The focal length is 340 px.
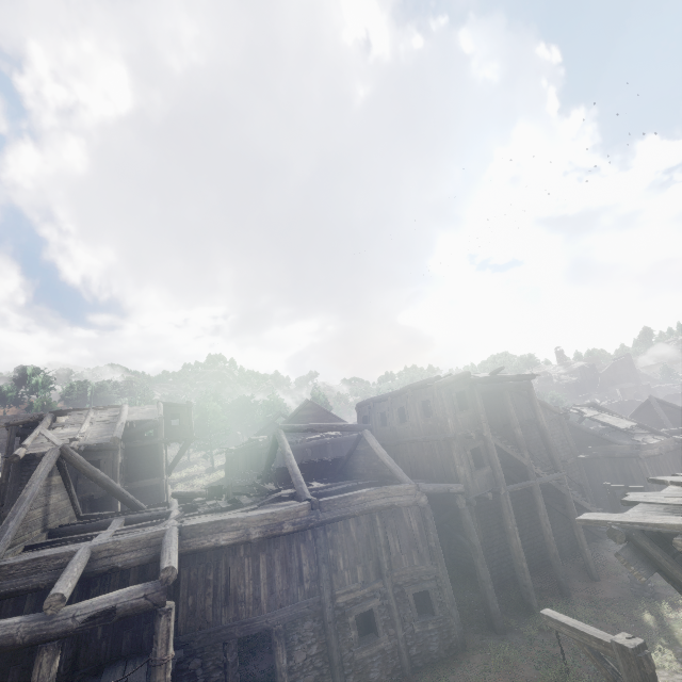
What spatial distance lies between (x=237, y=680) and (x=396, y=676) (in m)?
5.43

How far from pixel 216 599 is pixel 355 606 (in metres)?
4.72

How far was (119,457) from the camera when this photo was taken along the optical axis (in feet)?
72.2

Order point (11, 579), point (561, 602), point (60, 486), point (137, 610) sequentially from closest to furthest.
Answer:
point (137, 610) < point (11, 579) < point (60, 486) < point (561, 602)

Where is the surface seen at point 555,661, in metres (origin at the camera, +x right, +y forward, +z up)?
(7.44, 11.81, -11.09)

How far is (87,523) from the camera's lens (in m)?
13.7

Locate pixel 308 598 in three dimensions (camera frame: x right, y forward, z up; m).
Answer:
(-1.10, 11.49, -8.67)

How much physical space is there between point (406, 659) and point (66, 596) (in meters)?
10.8

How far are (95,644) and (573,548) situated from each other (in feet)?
76.8

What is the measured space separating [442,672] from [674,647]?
8.06 meters

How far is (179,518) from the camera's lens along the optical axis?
40.5ft

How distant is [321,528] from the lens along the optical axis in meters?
12.4

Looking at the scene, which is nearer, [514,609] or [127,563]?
[127,563]

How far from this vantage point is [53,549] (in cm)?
992

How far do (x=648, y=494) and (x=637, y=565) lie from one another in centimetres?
262

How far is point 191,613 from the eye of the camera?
10180 millimetres

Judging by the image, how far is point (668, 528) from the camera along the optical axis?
222 inches

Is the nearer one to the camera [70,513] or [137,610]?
[137,610]

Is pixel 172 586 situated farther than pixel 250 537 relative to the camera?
No

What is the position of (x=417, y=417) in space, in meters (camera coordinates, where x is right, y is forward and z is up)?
(4.20, 18.80, -4.20)

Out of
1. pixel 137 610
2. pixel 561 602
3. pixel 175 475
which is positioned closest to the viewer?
pixel 137 610

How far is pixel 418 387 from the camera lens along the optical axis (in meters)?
18.7

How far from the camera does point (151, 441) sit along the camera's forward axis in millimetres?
24906
